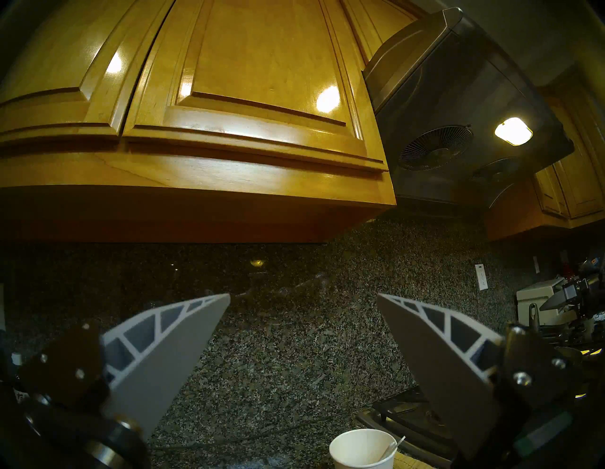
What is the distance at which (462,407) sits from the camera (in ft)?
0.18

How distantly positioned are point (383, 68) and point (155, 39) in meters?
0.43

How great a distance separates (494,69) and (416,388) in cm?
77.6

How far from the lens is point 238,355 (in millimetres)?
494

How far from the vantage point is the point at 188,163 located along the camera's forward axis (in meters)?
0.29

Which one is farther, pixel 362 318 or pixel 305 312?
pixel 362 318

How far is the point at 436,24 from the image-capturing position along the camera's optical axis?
0.996 ft

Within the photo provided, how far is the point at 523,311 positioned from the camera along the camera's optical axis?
930 mm

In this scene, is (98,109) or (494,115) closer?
(98,109)

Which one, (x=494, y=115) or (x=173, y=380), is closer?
(x=173, y=380)

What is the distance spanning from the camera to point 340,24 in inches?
19.06

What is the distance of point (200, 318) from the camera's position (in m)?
0.09

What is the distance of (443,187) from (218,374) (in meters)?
0.92

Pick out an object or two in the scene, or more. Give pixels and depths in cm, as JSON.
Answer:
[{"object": "slim white spoon handle", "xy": [392, 445], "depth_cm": 24.4}, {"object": "range hood", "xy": [458, 115], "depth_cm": 47.6}]

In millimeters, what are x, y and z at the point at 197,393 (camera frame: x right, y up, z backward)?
(-223, -338, -439)

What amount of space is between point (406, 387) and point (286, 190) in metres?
0.69

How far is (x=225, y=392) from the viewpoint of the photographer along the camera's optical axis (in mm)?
461

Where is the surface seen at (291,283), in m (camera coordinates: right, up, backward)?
(-0.025, -0.125, -0.586)
